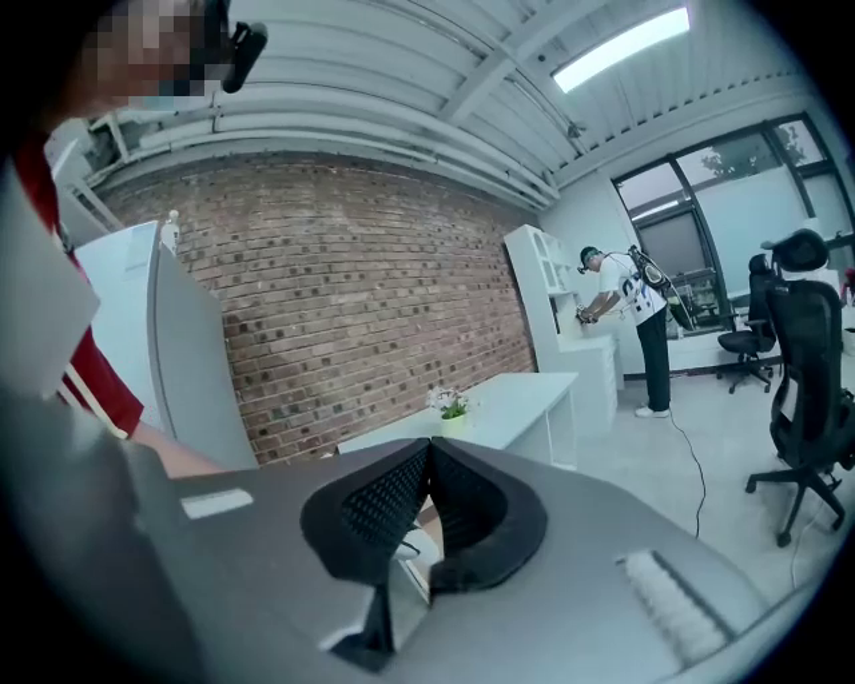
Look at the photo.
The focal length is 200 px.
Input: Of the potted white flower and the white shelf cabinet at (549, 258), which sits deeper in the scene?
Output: white shelf cabinet
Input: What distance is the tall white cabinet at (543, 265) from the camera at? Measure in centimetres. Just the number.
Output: 156.1
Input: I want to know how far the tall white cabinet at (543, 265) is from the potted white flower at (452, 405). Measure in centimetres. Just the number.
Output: 152.0
